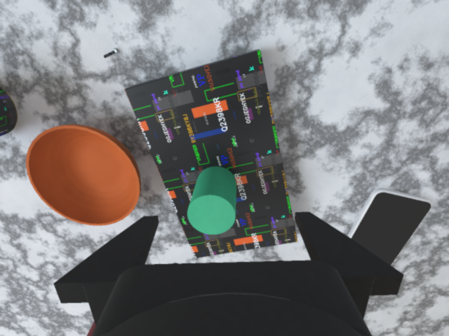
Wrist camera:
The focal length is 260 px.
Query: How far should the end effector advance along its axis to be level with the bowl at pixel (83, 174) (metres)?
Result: 0.183 metres
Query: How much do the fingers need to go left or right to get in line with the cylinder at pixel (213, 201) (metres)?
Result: 0.010 metres left
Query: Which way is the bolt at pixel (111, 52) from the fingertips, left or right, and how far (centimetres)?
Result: 11.3 centimetres left
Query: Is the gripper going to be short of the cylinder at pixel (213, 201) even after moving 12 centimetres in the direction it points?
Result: no
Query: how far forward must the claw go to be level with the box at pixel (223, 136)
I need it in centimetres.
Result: 14.3 centimetres
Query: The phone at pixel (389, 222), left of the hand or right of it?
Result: right
